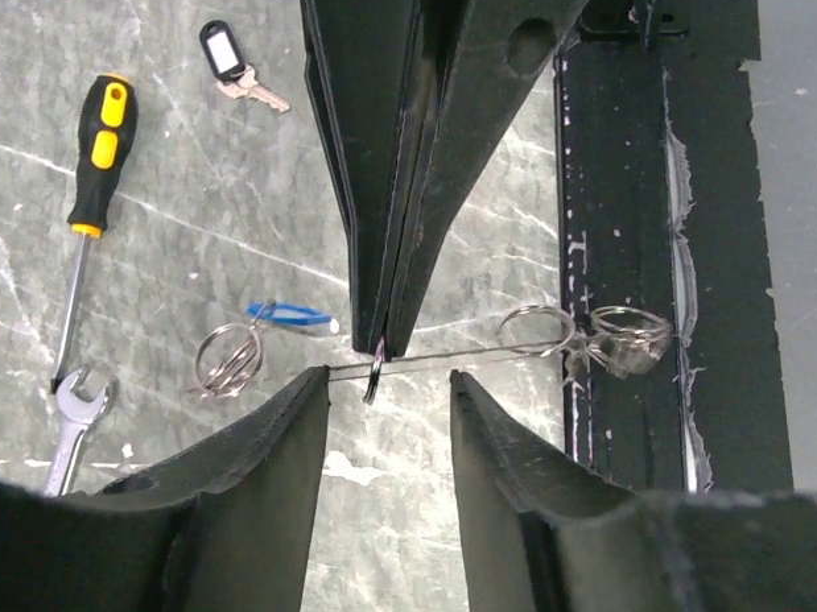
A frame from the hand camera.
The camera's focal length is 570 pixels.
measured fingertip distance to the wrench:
26.9 cm.
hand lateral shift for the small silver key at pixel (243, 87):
10.7 cm to the left.
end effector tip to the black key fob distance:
32.9 cm.
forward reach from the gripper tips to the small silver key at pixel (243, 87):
26.9 cm.
